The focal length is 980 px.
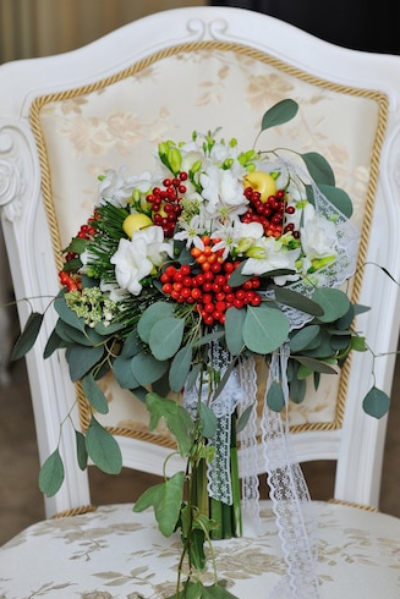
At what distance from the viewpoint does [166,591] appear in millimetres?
971

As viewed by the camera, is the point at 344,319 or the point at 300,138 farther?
the point at 300,138

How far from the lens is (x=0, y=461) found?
109 inches

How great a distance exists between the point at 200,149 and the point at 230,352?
8.6 inches

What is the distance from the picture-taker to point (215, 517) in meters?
1.09

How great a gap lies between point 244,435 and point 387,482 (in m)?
1.55

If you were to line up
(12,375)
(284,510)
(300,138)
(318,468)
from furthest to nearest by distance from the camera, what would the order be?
1. (12,375)
2. (318,468)
3. (300,138)
4. (284,510)

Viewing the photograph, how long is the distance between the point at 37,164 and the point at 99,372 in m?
0.31

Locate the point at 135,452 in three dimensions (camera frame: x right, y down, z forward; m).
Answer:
(-0.09, 0.20, 1.29)

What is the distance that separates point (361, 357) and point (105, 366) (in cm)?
35

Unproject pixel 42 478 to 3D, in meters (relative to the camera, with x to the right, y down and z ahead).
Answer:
(-0.17, 0.19, 1.03)

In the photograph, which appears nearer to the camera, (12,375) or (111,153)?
(111,153)

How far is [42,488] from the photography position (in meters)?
1.02

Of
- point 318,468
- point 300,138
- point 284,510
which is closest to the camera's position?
point 284,510

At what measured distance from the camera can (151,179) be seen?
104 centimetres

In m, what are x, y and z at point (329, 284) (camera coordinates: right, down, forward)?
(0.14, -0.02, 1.04)

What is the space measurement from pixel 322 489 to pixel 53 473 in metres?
1.57

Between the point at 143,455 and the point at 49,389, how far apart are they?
15 cm

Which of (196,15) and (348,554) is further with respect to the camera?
(196,15)

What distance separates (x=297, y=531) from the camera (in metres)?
1.03

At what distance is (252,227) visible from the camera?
958 mm

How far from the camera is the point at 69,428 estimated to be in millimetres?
1275

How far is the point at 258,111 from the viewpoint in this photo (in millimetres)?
1285
